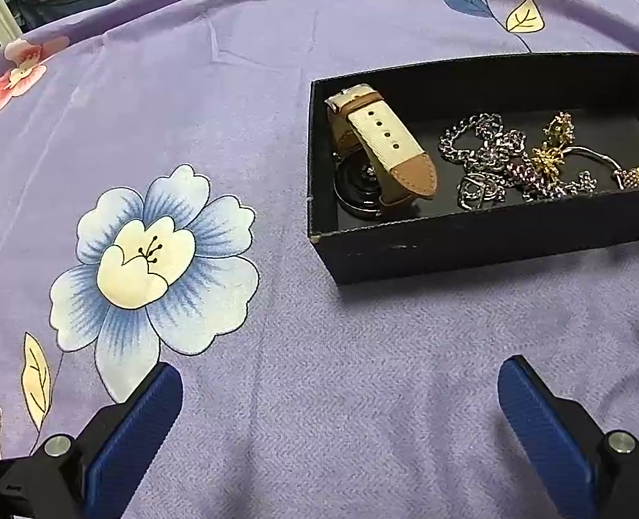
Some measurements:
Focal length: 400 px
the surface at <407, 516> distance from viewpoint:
121 millimetres
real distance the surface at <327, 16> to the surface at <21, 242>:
302 millimetres
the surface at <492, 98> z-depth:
187 millimetres
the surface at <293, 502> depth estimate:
133 millimetres
